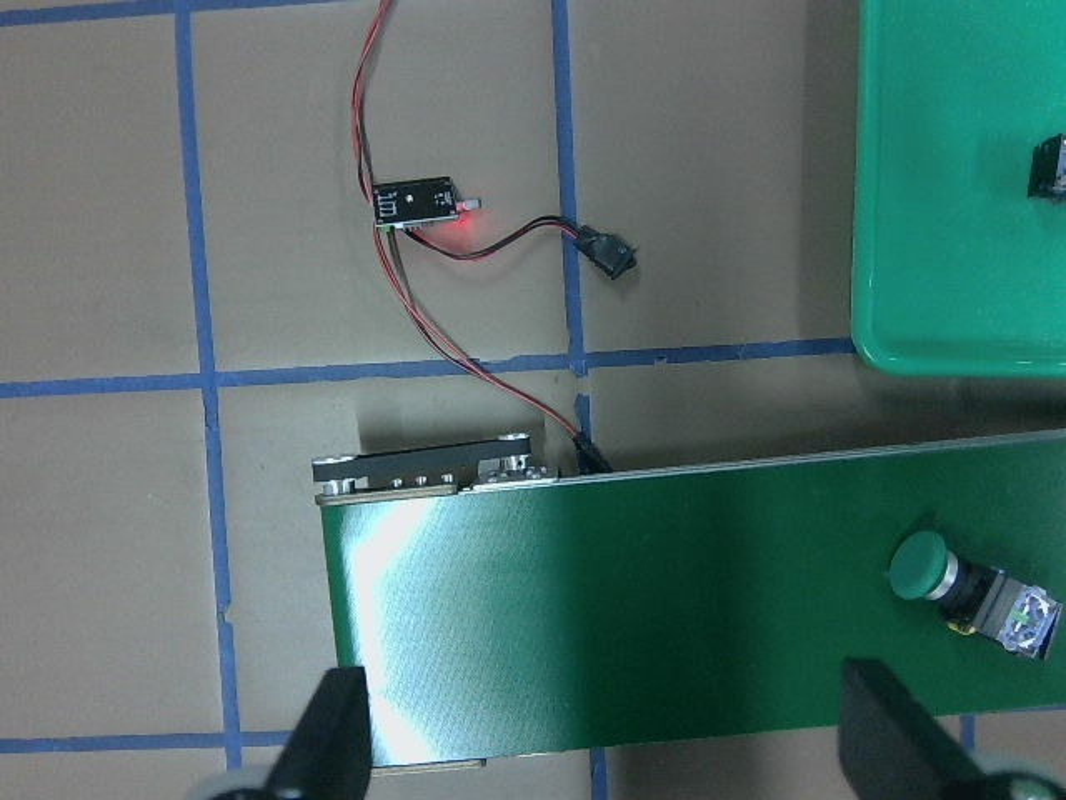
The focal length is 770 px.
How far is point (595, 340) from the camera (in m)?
0.496
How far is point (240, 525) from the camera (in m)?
0.508
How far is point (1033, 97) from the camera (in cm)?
47.7
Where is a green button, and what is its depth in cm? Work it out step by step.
Location: (920, 562)
Edge pixels: (918, 532), (918, 597)
Apparent span = 597 - 532 = 65 px
Physical span ≈ 3.4 cm
Depth = focal length × physical span / apparent span = 770 × 3.4 / 65 = 40.3 cm
